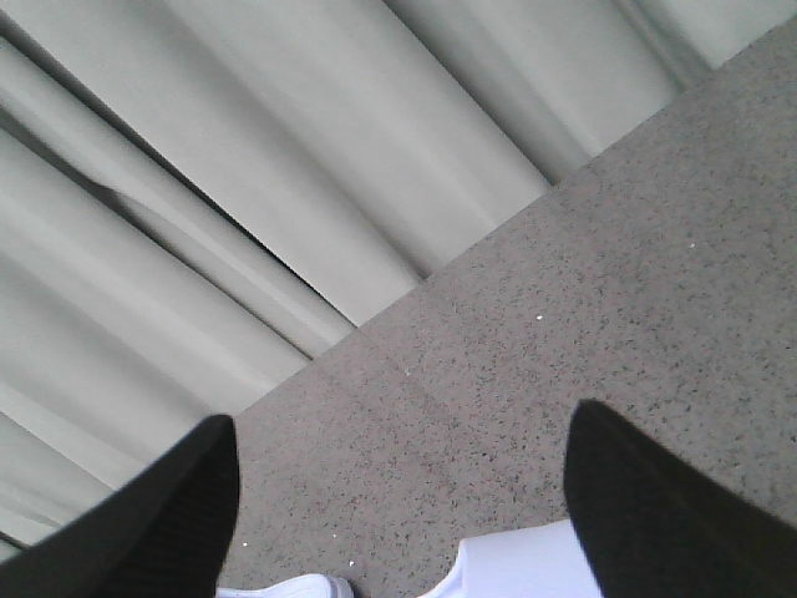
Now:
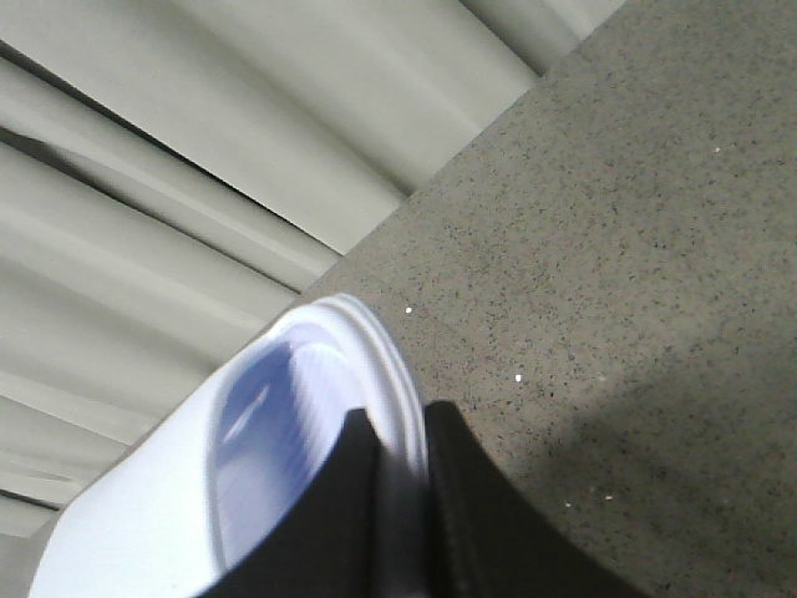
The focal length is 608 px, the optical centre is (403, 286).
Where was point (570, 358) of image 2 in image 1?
[545, 416]
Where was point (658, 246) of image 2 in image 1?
[633, 322]
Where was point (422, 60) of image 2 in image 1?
[449, 157]
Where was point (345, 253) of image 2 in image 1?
[360, 325]
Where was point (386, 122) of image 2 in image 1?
[412, 209]
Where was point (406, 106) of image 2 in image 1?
[432, 197]
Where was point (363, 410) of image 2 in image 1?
moved
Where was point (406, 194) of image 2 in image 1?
[423, 277]
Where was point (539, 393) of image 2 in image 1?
[513, 446]
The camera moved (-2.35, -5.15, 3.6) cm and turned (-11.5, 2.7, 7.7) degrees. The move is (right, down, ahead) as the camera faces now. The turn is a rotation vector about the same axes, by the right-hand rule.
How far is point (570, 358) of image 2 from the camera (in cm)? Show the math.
Same point in image 1: (545, 416)
Lens distortion: small
Corrected for the turn = (545, 416) rotated by (11.5, -2.7, -7.7) degrees = (520, 274)
Parallax in y = 274 - 358 = -84 px
Pixels from centre = 274 - 286 = -12 px
Depth = (focal length · move down - pixels from centre · move ahead) / parallax = (608 · (-5.15) - (-12) · 3.6) / (-84) = (-3131.2 - (-43.2)) / (-84) = -3088 / (-84) = 36.8 cm
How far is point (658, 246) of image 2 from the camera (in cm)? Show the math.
Same point in image 1: (633, 322)
Lens distortion: small
Corrected for the turn = (633, 322) rotated by (11.5, -2.7, -7.7) degrees = (598, 171)
Parallax in y = 171 - 246 = -75 px
Pixels from centre = 171 - 286 = -115 px
Depth = (focal length · move down - pixels from centre · move ahead) / parallax = (608 · (-5.15) - (-115) · 3.6) / (-75) = (-3131.2 - (-414)) / (-75) = -2717.2 / (-75) = 36.2 cm
